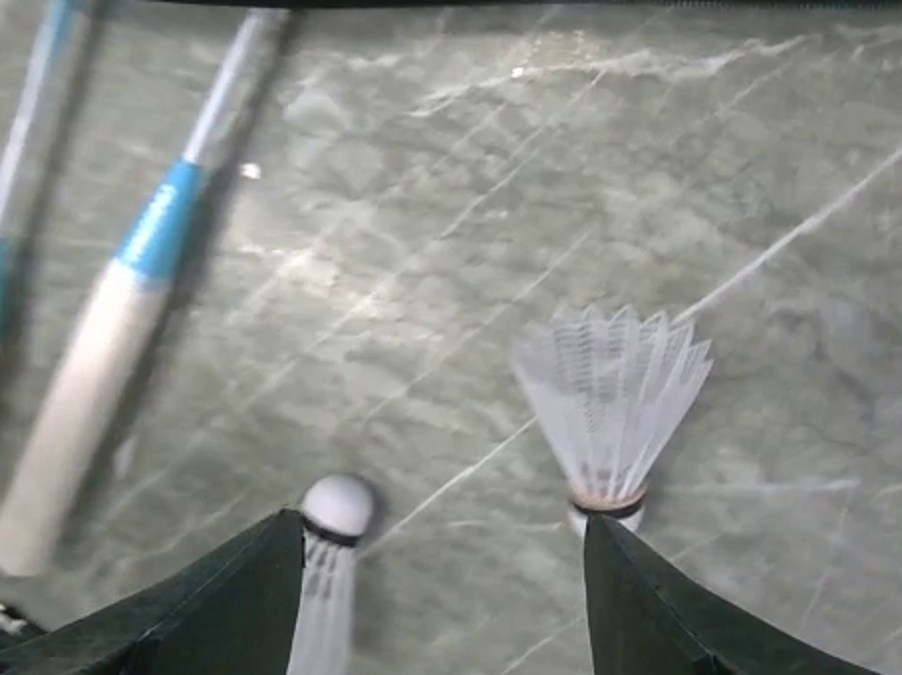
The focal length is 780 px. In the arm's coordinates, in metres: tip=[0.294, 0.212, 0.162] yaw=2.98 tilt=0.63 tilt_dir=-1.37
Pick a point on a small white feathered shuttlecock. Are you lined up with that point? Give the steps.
Small white feathered shuttlecock: at (612, 382)
Where the gripper would land if it went straight down: (555, 379)
Offset right in the picture ≈ 0.020 m
Offset up in the picture ≈ 0.000 m
Picture right, in the arm's axes = (cos(yaw), sin(yaw)) = (cos(2.98), sin(2.98)) = (-0.987, 0.161)
Picture up, in the arm's axes = (-sin(yaw), cos(yaw)) = (-0.161, -0.987)
Move = offset right * picture right + offset up * picture up = 0.020 * (-0.987, 0.161) + 0.000 * (-0.161, -0.987) = (-0.020, 0.003) m
New position = tip + move = (0.294, 0.212) + (-0.020, 0.003) = (0.274, 0.215) m
Distance to move = sqrt((-0.020)^2 + 0.003^2) = 0.02022 m
Lined up (within 0.02 m)? 0.02022 >= 0.02, so no
